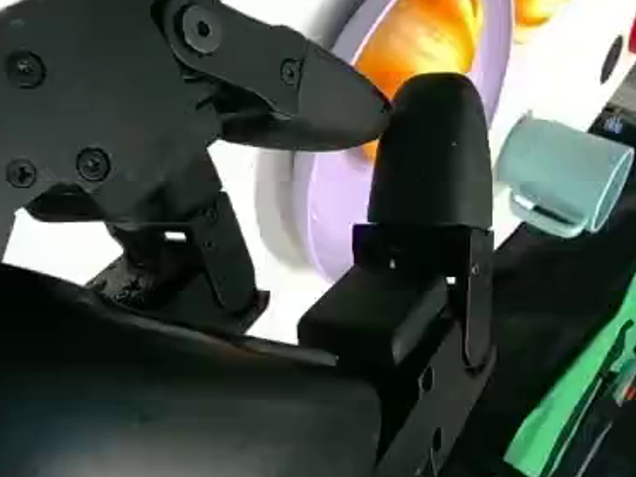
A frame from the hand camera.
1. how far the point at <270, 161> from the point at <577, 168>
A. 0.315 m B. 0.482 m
A. 0.315 m
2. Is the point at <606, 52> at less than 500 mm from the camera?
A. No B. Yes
A. No
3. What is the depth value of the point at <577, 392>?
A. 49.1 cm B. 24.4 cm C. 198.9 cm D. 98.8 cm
D. 98.8 cm
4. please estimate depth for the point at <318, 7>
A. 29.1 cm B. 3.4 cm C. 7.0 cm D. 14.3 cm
A. 29.1 cm
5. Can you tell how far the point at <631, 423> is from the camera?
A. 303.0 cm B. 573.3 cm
A. 303.0 cm
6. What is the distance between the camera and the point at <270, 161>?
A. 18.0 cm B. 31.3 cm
B. 31.3 cm
